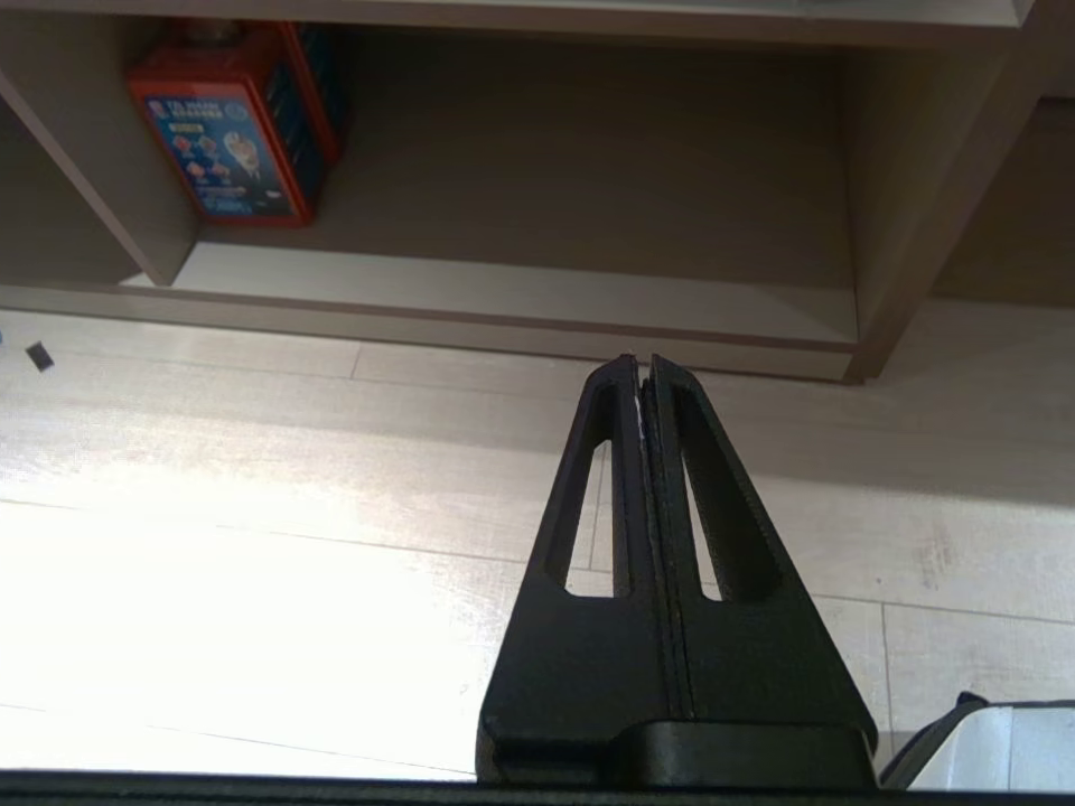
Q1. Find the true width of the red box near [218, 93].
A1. approximately 16.0 centimetres

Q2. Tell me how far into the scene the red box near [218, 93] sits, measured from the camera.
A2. approximately 73.2 centimetres

